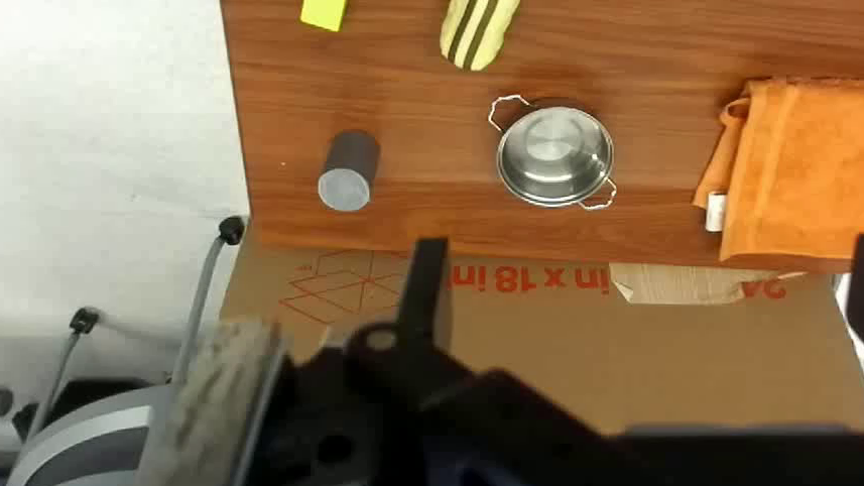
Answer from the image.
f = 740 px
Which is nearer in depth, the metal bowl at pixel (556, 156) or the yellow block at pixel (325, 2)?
The closer one is the yellow block.
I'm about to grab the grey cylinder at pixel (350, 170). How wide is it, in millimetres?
The grey cylinder at pixel (350, 170): about 42 millimetres.
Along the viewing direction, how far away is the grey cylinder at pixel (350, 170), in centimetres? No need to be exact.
About 62 centimetres.
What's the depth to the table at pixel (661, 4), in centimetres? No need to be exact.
The depth is 58 centimetres.
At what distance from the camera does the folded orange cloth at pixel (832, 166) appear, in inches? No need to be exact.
Depth: 24 inches.
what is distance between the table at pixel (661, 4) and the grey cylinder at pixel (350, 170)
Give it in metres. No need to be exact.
Looks like 0.29 metres.
